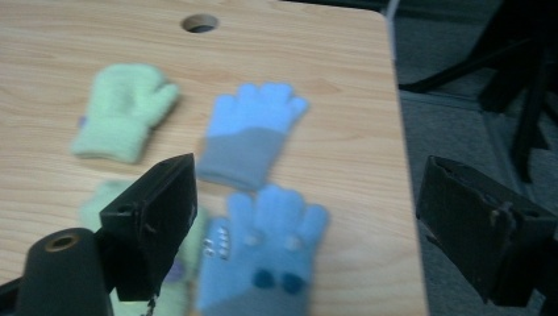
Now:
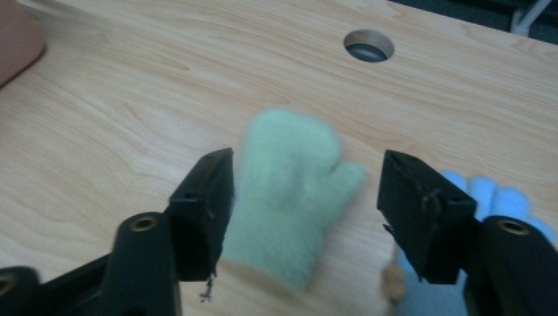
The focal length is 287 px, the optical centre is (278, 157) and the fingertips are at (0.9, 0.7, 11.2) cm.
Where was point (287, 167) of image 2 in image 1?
[122, 94]
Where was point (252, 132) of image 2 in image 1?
[96, 79]
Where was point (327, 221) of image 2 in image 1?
[151, 121]
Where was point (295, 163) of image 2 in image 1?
[127, 90]
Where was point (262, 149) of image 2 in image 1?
[104, 87]
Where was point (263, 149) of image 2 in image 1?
[105, 86]
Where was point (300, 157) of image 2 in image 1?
[131, 86]
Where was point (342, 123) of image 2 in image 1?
[176, 71]
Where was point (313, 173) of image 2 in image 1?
[141, 94]
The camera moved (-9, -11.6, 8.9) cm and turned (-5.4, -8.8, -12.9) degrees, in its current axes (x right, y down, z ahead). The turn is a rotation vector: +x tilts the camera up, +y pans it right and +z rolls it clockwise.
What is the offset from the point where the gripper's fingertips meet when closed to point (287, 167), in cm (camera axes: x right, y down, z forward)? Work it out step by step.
In image 1: (122, 94)
Lens distortion: small
With the camera's turn undone = (122, 94) rotated by (5.4, 8.8, 12.9) degrees = (191, 43)
Shift in y = 43 − 167 = -124 px
Pixels from centre = 43 − 157 = -114 px
Depth = (focal length × move down − pixels from centre × move ahead) ÷ shift = (287 × (-11.6) − (-114) × 8.9) ÷ (-124) = (-3329.2 − (-1014.6)) ÷ (-124) = -2314.6 ÷ (-124) = 18.7 cm
Right of the camera = (x − centre x) × depth ÷ focal length = (287 − 278) × 18.7 ÷ 287 = 0.6 cm
Down from the camera = (y − centre y) × depth ÷ focal length = (167 − 157) × 18.7 ÷ 287 = 0.7 cm
Offset = (right, down, depth) − fingertips = (0.6, 0.7, 18.7) − (0.9, 0.7, 11.2) = (-0.3, 0.0, 7.5) cm
Between the fingers? no
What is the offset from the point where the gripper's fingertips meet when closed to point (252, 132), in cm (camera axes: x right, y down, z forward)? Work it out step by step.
In image 1: (96, 79)
Lens distortion: small
With the camera's turn undone = (96, 79) rotated by (5.4, 8.8, 12.9) degrees = (171, 24)
Shift in y = 24 − 132 = -108 px
Pixels from centre = 24 − 157 = -133 px
Depth = (focal length × move down − pixels from centre × move ahead) ÷ shift = (287 × (-11.6) − (-133) × 8.9) ÷ (-108) = (-3329.2 − (-1183.7)) ÷ (-108) = -2145.5 ÷ (-108) = 19.9 cm
Right of the camera = (x − centre x) × depth ÷ focal length = (252 − 278) × 19.9 ÷ 287 = -1.8 cm
Down from the camera = (y − centre y) × depth ÷ focal length = (132 − 157) × 19.9 ÷ 287 = -1.7 cm
Offset = (right, down, depth) − fingertips = (-1.8, -1.7, 19.9) − (0.9, 0.7, 11.2) = (-2.7, -2.4, 8.7) cm
Between the fingers? no
